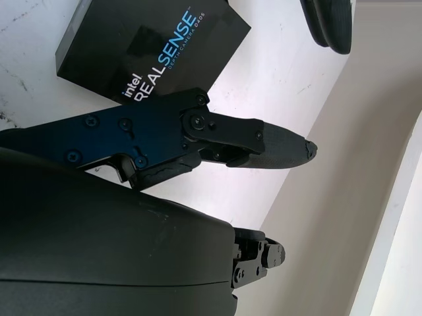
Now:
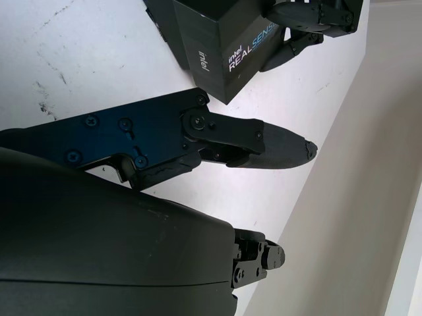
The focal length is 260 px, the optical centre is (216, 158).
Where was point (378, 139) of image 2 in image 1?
[359, 139]
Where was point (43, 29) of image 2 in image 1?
[0, 35]
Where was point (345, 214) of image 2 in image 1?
[324, 211]
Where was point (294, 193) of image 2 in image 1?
[273, 191]
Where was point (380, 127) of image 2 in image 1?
[361, 127]
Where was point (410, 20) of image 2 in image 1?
[395, 23]
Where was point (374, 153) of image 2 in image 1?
[355, 153]
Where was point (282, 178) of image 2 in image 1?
[261, 177]
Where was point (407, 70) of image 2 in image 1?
[389, 73]
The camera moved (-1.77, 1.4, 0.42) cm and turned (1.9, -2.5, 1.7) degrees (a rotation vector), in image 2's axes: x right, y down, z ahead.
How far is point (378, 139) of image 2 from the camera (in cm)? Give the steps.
In image 1: (359, 139)
Lens distortion: small
Without the rotation = (359, 139) rotated by (-1.9, 2.5, -1.7) degrees = (373, 143)
Parallax in x = 373 − 378 = -5 px, too small to triangulate
Depth by eye ≈ 99.8 cm
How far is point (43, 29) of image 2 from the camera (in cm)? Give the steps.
In image 1: (0, 35)
Lens distortion: small
Without the rotation = (0, 35) rotated by (-1.9, 2.5, -1.7) degrees = (18, 55)
Parallax in y = 55 − 29 = 26 px
Pixels from centre = 55 − 158 = -103 px
Depth = (focal length × move down − pixels from centre × move ahead) ÷ parallax = (260 × 1.4 − (-103) × 0.42) ÷ 26 = (364 − (-43.26)) ÷ 26 = 407.26 ÷ 26 = 15.7 cm
